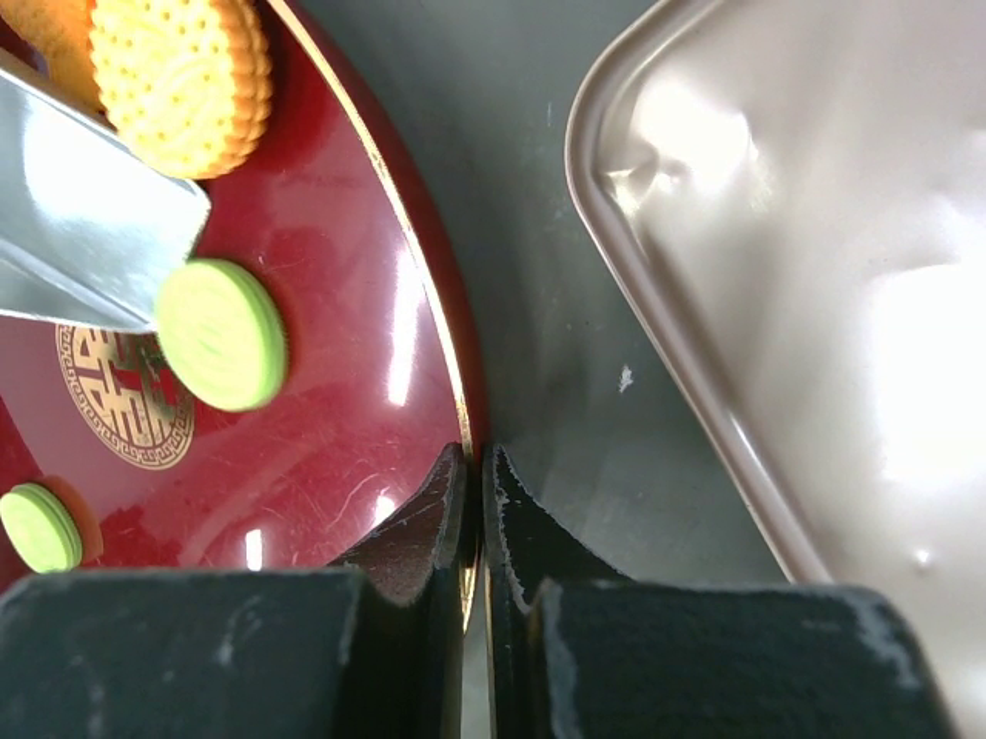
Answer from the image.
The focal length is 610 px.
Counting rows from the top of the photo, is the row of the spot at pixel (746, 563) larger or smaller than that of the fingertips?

The row number is larger for the spot at pixel (746, 563).

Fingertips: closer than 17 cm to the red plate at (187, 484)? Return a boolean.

true

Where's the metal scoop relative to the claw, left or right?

Left, as far as I can tell.

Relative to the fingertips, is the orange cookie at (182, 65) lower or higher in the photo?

In the photo, the orange cookie at (182, 65) appears higher than the fingertips.

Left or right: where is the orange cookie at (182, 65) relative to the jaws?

Looks like left.

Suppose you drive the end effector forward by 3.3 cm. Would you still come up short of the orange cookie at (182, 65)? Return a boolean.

true

